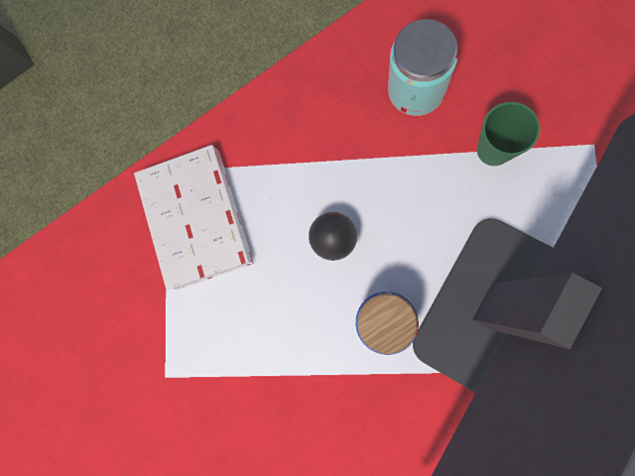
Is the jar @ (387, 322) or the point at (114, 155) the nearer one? The jar @ (387, 322).
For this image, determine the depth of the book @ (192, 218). Approx. 69.2cm.
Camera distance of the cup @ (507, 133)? Approx. 67.3cm.
